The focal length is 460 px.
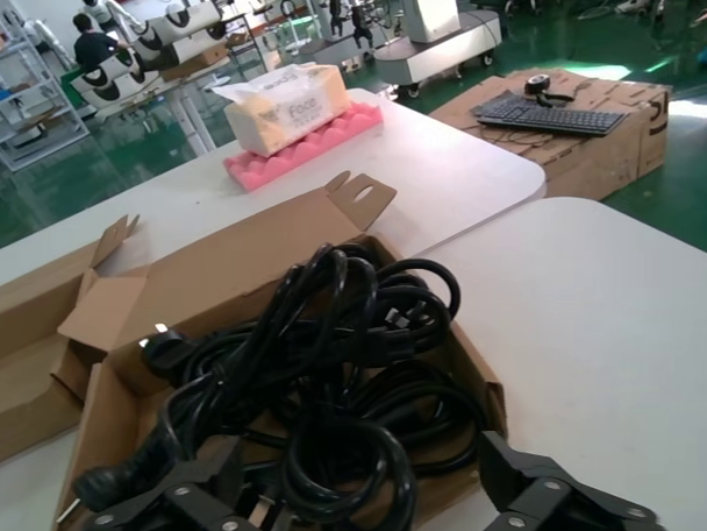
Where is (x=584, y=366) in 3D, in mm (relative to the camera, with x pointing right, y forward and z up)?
(136, 267, -59)

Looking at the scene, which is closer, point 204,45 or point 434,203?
point 434,203

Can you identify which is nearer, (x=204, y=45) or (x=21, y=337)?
(x=21, y=337)

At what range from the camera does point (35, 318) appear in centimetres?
49.3

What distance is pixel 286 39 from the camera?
203.16 inches

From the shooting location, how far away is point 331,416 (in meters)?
0.25

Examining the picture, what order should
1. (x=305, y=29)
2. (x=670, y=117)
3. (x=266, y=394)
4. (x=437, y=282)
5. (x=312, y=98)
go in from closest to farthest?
(x=266, y=394) → (x=437, y=282) → (x=312, y=98) → (x=670, y=117) → (x=305, y=29)

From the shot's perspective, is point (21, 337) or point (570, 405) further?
point (21, 337)

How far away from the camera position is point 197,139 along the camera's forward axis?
2031mm

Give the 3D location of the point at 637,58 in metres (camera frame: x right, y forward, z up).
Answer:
(1.182, 1.896, 0.858)

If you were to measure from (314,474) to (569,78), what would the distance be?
1.57 meters

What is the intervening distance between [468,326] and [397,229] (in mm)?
147

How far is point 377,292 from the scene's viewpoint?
0.829 feet

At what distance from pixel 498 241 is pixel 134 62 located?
1.92m

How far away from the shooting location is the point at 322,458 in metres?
0.24

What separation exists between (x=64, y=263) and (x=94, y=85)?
4.884ft

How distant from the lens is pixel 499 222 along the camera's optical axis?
0.40 m

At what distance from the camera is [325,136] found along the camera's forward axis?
65.3cm

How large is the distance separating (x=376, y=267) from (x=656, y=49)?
218.6cm

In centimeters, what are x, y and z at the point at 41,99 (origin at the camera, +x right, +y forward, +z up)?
(-370.0, 532.6, 196.4)

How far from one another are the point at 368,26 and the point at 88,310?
7.298ft

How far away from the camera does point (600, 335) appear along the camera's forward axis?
0.28 metres

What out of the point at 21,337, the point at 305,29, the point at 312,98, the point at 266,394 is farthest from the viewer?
the point at 305,29
